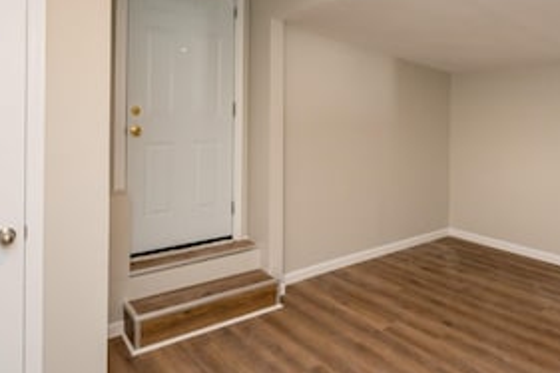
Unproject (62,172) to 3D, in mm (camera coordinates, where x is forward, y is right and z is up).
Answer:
(1965, -890, 87)

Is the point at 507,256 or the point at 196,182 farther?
the point at 507,256

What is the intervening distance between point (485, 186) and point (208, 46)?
123 inches

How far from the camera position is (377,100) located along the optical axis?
4082 millimetres

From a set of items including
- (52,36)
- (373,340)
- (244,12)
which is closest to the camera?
(52,36)

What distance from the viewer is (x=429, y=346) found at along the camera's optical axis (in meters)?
2.77

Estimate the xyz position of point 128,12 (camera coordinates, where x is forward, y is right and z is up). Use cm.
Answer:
(290, -98, 118)

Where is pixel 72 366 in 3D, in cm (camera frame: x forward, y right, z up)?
(213, -86, -72)

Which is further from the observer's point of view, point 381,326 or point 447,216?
point 447,216

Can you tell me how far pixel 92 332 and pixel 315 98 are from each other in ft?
7.66

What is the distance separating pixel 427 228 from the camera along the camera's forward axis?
186 inches

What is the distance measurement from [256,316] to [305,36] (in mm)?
2144

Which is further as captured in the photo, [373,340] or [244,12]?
[244,12]

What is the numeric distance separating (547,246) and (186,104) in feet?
11.4

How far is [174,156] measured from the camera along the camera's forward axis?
10.8 feet

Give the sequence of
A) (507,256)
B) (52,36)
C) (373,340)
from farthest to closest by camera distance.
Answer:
(507,256) > (373,340) > (52,36)

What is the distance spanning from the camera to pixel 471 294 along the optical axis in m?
3.44

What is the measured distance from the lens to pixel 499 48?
11.0ft

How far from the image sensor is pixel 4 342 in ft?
6.44

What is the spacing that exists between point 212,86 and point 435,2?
1.73 m

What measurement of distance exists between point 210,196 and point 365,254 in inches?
63.8

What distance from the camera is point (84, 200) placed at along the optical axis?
2035 millimetres

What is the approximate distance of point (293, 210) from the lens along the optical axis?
3.72 metres
